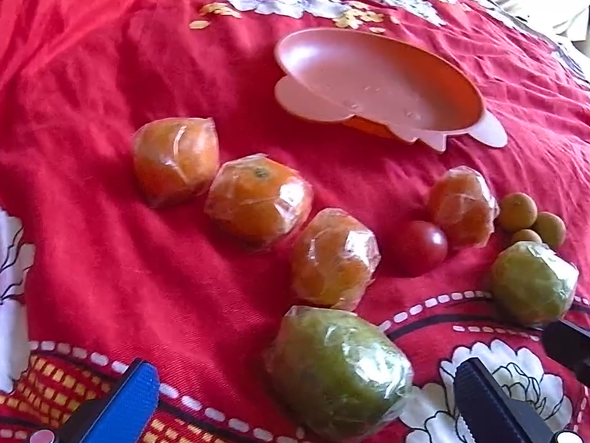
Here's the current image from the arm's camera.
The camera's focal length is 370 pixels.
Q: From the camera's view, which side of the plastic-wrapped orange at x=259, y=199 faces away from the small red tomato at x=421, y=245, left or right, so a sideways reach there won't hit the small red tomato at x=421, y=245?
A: Left.
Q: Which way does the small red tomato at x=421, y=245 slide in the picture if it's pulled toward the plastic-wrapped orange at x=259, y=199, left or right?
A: Left.
